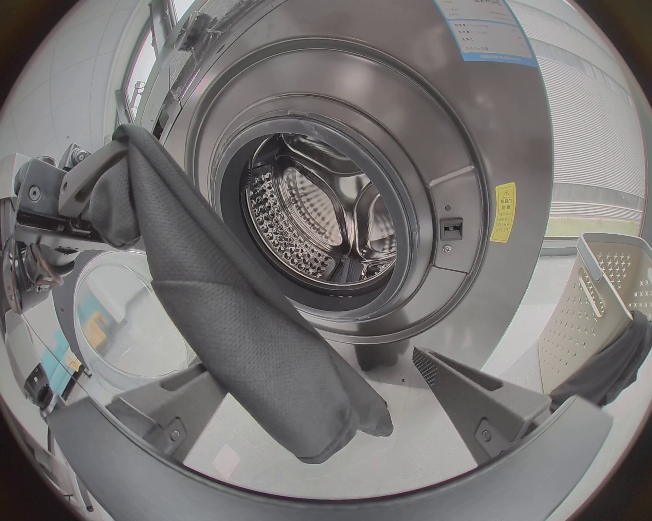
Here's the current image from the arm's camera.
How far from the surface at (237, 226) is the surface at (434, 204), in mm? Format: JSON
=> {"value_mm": 320}
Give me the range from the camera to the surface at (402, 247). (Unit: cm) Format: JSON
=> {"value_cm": 17.7}
